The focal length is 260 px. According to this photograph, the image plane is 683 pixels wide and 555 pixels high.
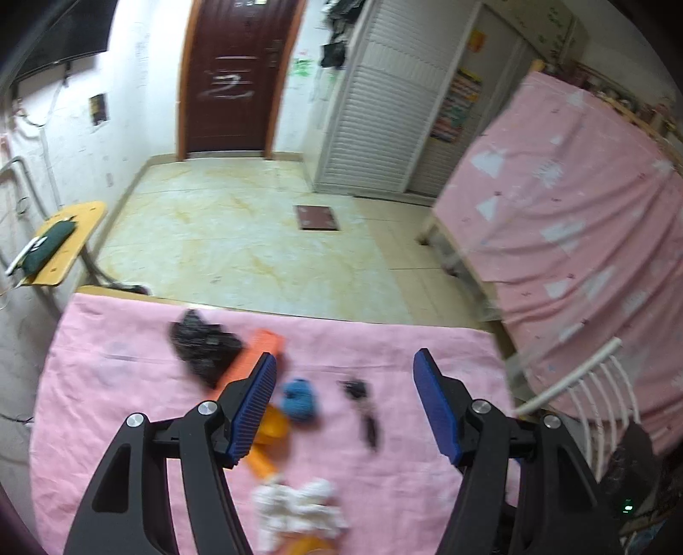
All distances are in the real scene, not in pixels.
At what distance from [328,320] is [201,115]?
237.8cm

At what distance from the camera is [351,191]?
2014mm

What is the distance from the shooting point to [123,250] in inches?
44.14

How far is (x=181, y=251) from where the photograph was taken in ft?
4.090

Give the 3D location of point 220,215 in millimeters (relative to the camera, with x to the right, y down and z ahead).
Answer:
(-787, -486, 1504)

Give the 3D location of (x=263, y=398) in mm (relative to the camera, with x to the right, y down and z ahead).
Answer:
(-32, 43, 97)

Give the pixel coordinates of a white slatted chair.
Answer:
(598, 384)

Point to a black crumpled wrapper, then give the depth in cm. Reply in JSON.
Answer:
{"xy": [203, 344], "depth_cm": 20.5}

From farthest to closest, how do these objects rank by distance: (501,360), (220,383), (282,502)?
(501,360)
(220,383)
(282,502)

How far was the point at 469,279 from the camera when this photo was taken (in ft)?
4.810

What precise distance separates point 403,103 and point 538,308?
158.3 cm

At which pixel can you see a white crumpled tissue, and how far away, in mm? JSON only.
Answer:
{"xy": [299, 512], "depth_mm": 144}

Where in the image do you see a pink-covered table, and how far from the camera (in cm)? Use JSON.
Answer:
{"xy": [128, 384], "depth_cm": 17.8}

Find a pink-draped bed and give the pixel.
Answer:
(576, 214)

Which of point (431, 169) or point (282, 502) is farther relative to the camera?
point (431, 169)

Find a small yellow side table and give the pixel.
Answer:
[76,238]

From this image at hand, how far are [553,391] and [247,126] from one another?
2.622 metres

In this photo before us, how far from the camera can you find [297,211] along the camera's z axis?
5.649 feet

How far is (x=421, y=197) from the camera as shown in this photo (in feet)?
7.366

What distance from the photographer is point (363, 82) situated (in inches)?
51.35

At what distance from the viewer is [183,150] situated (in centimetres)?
177.6

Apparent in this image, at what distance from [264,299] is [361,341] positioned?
3.319 feet

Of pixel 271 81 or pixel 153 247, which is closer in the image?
pixel 153 247
